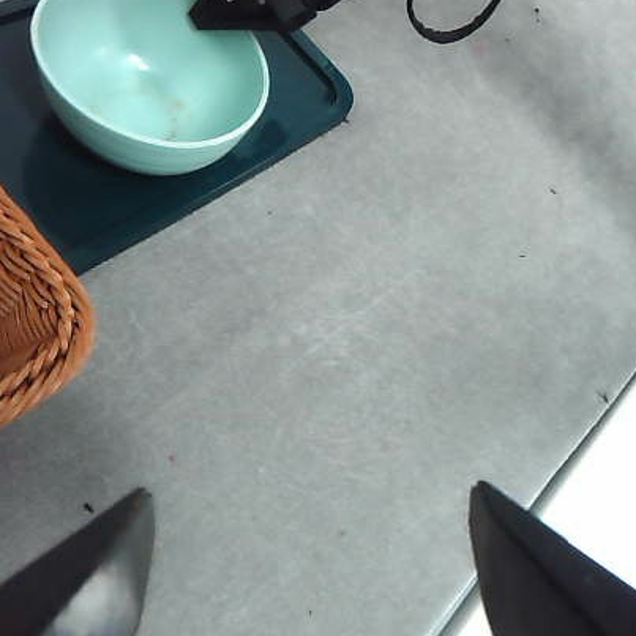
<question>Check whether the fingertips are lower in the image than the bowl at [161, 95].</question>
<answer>yes</answer>
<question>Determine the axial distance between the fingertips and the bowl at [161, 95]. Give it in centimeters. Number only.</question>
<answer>34.8</answer>
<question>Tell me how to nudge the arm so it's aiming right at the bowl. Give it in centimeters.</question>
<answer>9.3 to the left and 5.4 up</answer>
